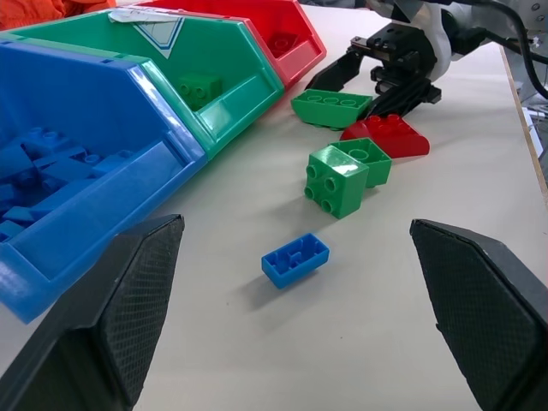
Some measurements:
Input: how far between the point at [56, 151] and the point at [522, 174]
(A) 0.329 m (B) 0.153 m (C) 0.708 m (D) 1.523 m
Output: A
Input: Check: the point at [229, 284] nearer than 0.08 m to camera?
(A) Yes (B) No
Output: B
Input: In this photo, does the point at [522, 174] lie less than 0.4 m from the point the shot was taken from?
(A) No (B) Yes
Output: B
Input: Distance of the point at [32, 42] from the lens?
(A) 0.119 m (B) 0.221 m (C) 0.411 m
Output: B
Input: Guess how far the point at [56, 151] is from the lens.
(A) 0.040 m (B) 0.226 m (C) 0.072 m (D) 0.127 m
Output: B
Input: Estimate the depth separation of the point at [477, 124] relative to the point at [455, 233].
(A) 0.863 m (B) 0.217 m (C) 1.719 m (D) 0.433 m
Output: B
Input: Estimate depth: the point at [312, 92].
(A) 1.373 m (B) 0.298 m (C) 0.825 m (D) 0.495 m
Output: B
